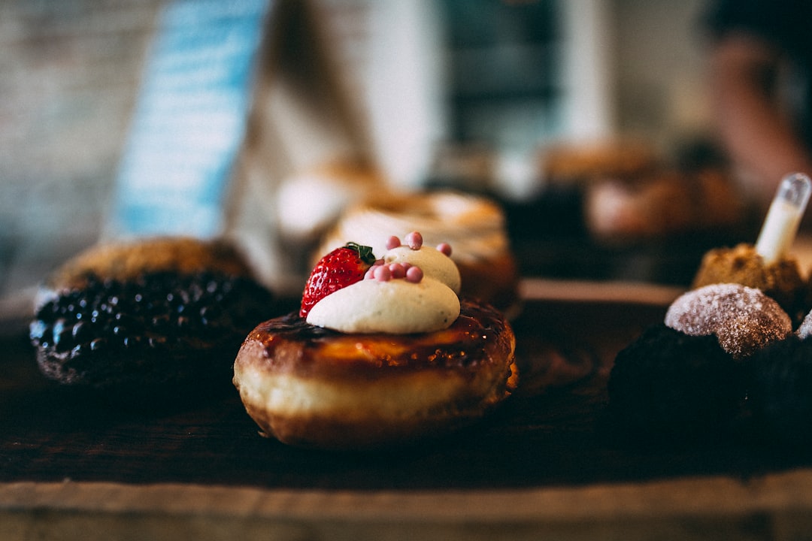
Before I pick it up, is the dark chocolate pastry at (675, 385) wider than 7 cm? Yes or no?
Answer:
no
size check: the blurry pastry at (659, 204) or the cream swirl at (396, 297), which wins?
Answer:
the blurry pastry
If you measured the strawberry slice at (335, 273) with a tape, what would you get along its longest side?
Answer:
3.4 cm
What's the end-to-end length of the glazed donut at (375, 380)?
Answer:
8.9 cm
How far from the camera would you say the dark chocolate pastry at (675, 385) is?
Answer:
27.1 cm
The cream swirl at (396, 297) and the blurry pastry at (659, 204): which of them is farther from the lens?
Answer:
the blurry pastry
How far does the strawberry slice at (335, 273) lie from the point of view of this shot?
Answer:
30.5 cm
